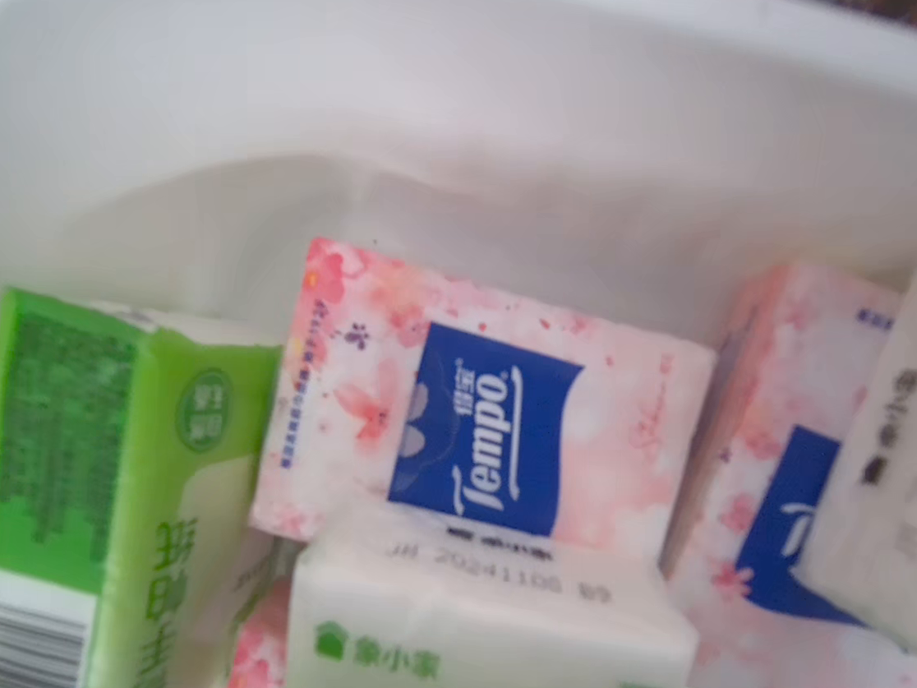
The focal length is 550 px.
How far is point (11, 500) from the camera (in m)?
0.080
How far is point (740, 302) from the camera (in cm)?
11.0
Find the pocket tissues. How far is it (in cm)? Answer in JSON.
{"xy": [490, 427], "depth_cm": 9.6}
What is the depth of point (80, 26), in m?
0.067
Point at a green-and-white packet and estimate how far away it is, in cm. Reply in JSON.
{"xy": [465, 673], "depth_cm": 7.1}
